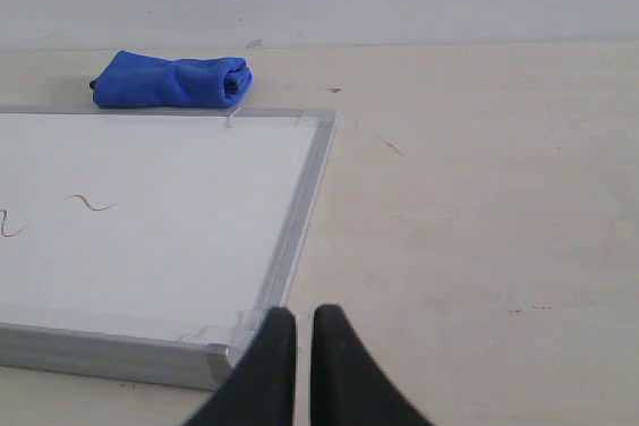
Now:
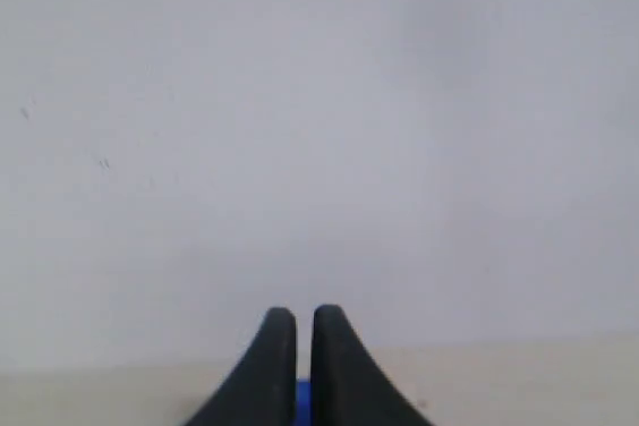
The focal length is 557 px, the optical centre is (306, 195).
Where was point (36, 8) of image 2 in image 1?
out of view
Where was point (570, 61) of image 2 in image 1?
out of view
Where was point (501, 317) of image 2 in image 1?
[429, 15]
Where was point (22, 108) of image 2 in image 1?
out of view
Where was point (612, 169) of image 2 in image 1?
out of view
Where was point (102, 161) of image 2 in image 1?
out of view
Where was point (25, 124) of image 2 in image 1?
out of view
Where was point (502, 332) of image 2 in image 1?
[427, 33]
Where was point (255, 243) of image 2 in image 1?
out of view
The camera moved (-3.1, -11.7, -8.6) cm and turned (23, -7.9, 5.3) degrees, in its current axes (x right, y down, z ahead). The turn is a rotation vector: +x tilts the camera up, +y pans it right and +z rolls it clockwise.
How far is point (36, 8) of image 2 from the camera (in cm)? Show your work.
Match in image 1: out of view, so can't triangulate
Depth by eye ≈ 69.4 cm
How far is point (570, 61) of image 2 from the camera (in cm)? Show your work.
Match in image 1: out of view, so can't triangulate
Depth by eye ≈ 60.6 cm
